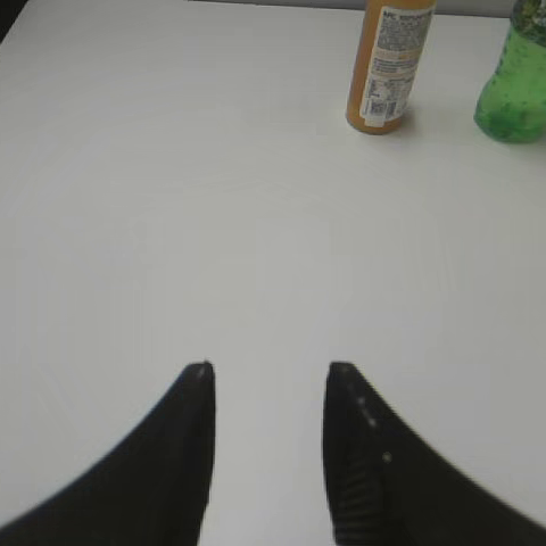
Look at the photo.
Working left-to-right across the frame, which of the green plastic bottle at <530, 71> and the orange juice bottle at <387, 66> gets handled last, the orange juice bottle at <387, 66> or the green plastic bottle at <530, 71>? -> The green plastic bottle
If you listed the objects in the order a Hebrew reader scans a line, which comes first, the green plastic bottle at <530, 71> or the orange juice bottle at <387, 66>? -> The green plastic bottle
